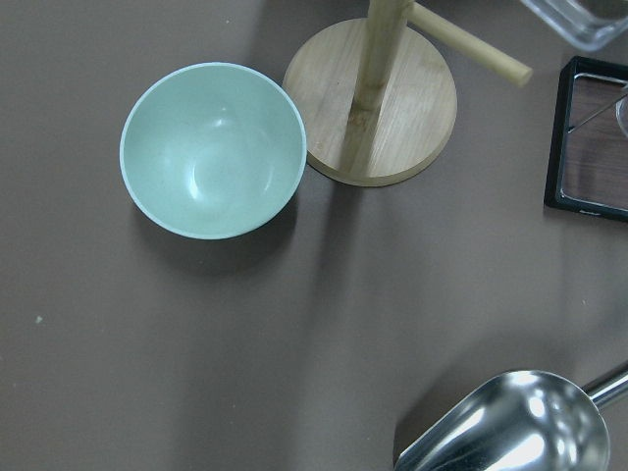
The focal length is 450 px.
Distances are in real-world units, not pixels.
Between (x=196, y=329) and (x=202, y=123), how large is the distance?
0.547 ft

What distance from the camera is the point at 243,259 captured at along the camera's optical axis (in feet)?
1.219

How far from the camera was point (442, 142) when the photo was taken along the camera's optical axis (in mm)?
382

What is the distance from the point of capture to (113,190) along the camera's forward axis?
38.2 centimetres

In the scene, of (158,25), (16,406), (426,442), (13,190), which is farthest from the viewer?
(158,25)

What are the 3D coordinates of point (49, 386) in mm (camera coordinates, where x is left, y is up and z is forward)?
(207, -119, 353)

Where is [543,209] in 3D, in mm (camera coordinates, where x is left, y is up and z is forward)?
(-191, 21, 381)

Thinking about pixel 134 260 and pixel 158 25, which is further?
pixel 158 25

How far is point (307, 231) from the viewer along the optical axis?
376 millimetres

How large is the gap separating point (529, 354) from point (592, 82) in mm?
241

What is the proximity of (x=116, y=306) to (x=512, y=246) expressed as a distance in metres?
0.326

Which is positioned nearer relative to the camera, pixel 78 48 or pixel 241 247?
pixel 241 247

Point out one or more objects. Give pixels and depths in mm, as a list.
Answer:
- wooden stand (383, 107): 384 mm
- green bowl (211, 147): 377 mm
- metal scoop (509, 421): 323 mm

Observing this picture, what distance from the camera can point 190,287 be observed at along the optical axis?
367 millimetres

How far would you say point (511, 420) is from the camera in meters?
0.323

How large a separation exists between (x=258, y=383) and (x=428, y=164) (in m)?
0.227

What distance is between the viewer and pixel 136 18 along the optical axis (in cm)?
41.0

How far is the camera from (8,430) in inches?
13.64
